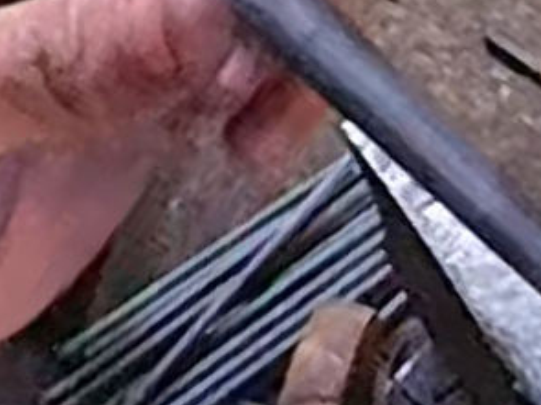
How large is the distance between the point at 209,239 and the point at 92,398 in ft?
0.496

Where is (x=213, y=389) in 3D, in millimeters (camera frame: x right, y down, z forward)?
(-42, 139, 992)

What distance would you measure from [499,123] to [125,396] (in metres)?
0.379

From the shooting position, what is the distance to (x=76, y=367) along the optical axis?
1016 mm

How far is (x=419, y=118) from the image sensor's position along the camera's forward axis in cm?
19.8

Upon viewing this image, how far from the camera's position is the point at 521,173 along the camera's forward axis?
1.073 meters

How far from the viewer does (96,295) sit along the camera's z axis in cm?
104.4

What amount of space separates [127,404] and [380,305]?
20.3 centimetres

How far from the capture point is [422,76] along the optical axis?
1108 mm

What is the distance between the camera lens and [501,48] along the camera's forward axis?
112.3cm

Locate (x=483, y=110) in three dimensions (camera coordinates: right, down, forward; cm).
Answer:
(17.9, -7.7, 109.4)

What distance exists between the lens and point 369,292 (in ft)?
3.319

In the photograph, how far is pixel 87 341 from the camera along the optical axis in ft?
3.355

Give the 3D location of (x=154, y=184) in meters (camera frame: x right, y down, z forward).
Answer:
(-0.092, -0.015, 1.063)

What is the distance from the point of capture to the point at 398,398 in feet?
2.725
